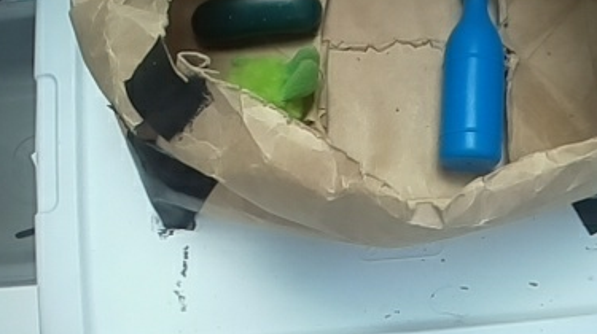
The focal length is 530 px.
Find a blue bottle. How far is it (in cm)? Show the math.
Location: (472, 78)
Edge pixels: (443, 73), (505, 73)
Apparent size = 505 - 443 = 62 px
Physical size ≈ 3.2 cm
Distance = focal length × physical size / apparent size = 530 × 3.2 / 62 = 27.4 cm
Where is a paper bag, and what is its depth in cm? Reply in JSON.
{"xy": [331, 198], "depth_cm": 17.1}
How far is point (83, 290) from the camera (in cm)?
29.0
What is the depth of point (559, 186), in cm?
16.7
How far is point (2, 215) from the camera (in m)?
0.34
